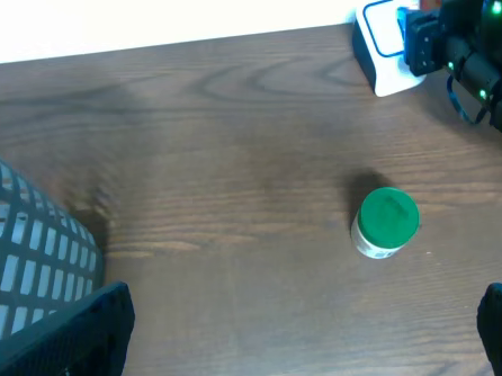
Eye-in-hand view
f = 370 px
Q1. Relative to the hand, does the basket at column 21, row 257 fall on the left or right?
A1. Measured against the claw, the basket lies left.

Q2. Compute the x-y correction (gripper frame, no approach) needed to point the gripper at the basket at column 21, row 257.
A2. In the end effector's frame, pointing the fingers straight at the basket at column 21, row 257 calls for a shift of 22.4 centimetres to the left and 11.5 centimetres down.

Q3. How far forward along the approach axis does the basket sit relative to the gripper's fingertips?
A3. To be level with the basket, the gripper must still advance 15.8 centimetres.

